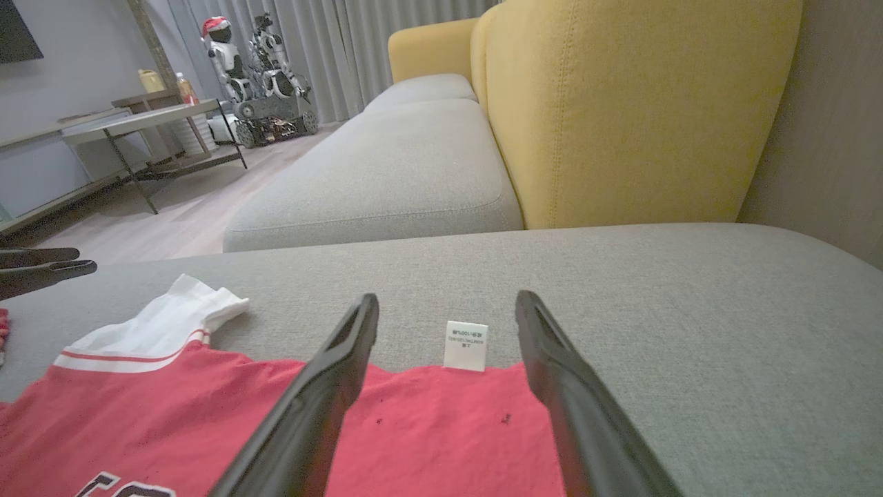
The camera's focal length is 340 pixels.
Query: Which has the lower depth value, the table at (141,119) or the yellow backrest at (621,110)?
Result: the yellow backrest
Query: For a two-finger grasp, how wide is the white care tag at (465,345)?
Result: About 2.7 cm.
